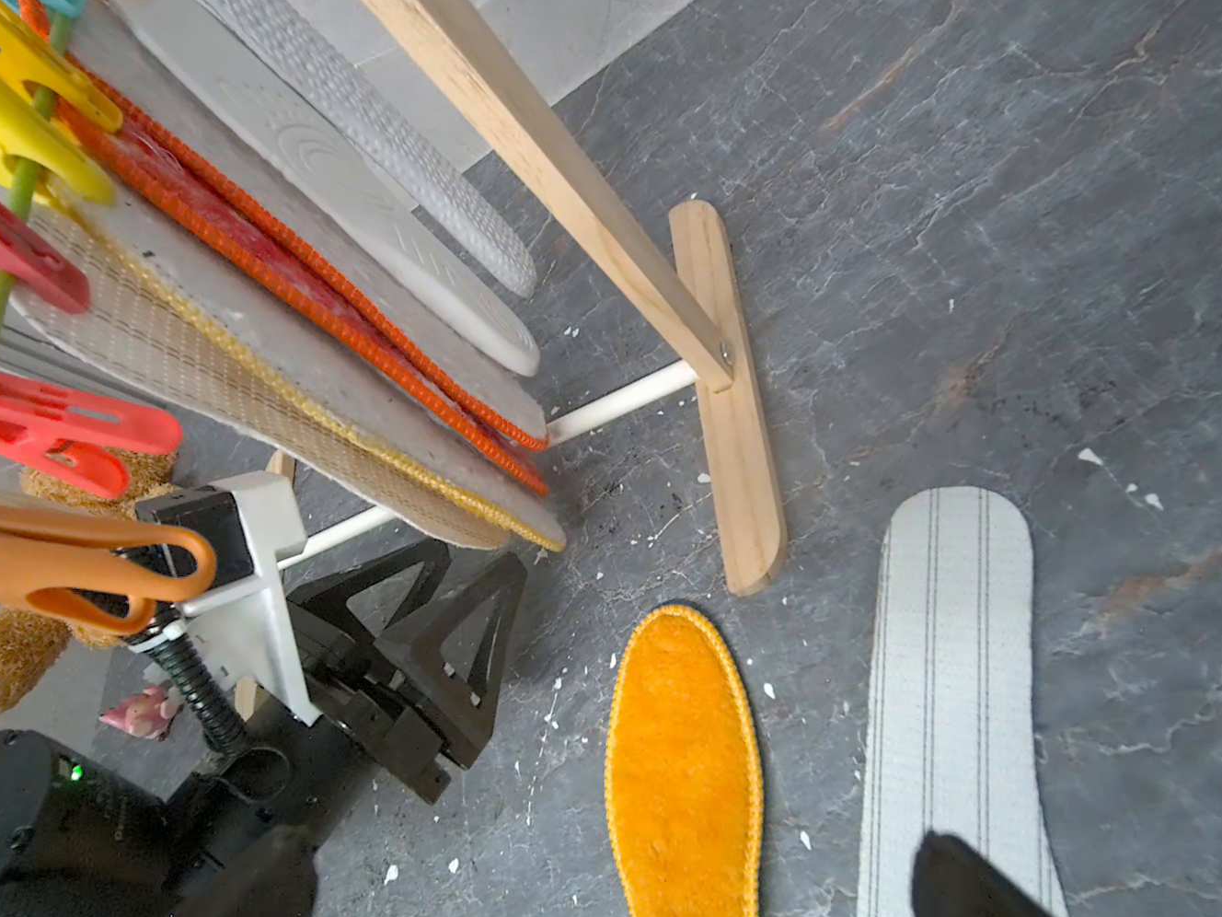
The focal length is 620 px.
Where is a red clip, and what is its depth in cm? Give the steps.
Position in the image: (50, 427)
Opposite edges: (21, 463), (40, 383)
Span in the image = √((40 - 21)² + (463 - 383)²) = 82 px
Real span ≈ 1.9 cm
Distance from the camera = focal length × real span / span in the image = 620 × 1.9 / 82 = 14.4 cm
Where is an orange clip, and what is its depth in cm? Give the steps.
Position in the image: (6, 554)
Opposite edges: (16, 606), (31, 509)
Span in the image = √((31 - 16)² + (606 - 509)²) = 98 px
Real span ≈ 2.1 cm
Distance from the camera = focal length × real span / span in the image = 620 × 2.1 / 98 = 13.3 cm
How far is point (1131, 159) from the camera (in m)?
0.259
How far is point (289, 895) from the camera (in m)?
0.088
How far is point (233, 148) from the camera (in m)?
0.238
